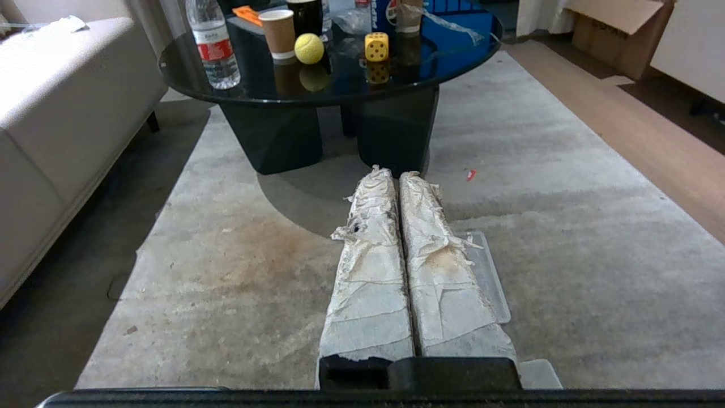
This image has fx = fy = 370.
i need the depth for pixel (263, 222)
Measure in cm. 109.7cm
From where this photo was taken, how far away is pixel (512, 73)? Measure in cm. 177.4cm
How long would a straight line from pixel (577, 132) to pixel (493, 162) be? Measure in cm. 39.1cm
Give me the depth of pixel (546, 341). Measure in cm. 75.5cm
